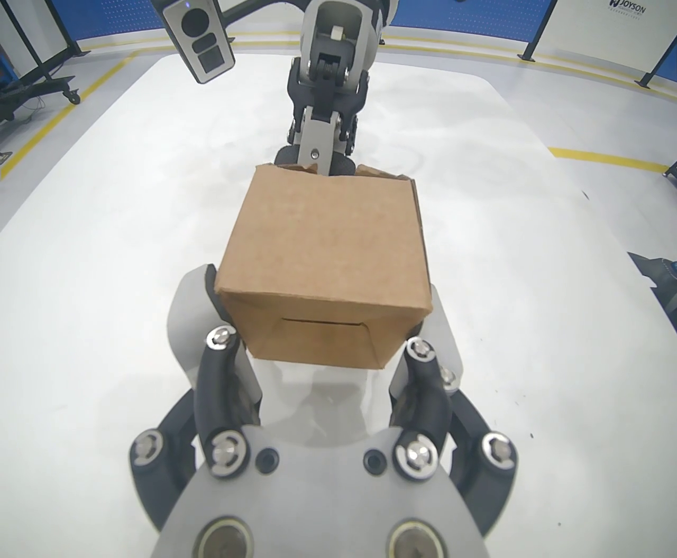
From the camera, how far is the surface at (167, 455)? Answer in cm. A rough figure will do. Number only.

7

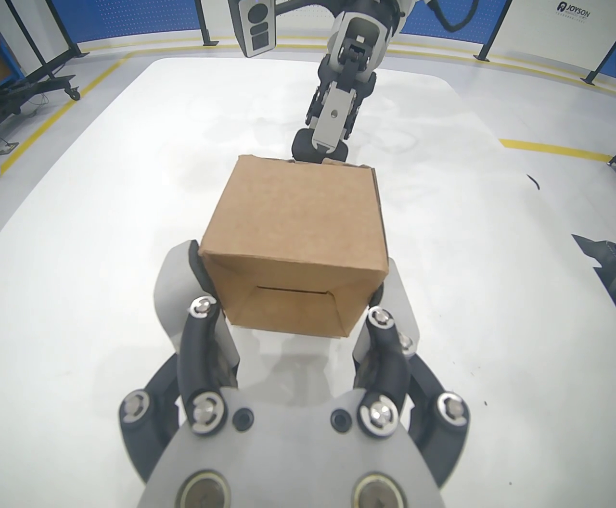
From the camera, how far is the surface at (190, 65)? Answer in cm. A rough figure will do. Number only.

42

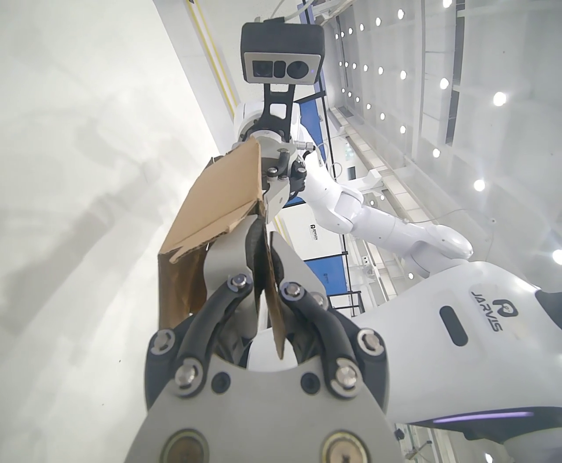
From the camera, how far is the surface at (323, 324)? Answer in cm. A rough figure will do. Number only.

7

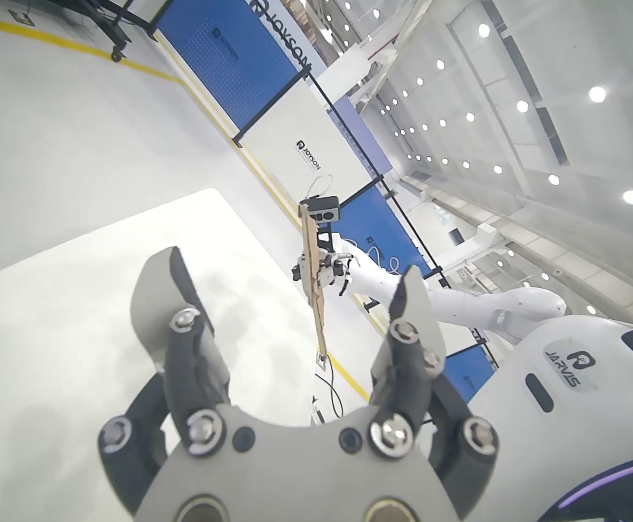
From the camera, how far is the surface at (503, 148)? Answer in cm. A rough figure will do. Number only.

499

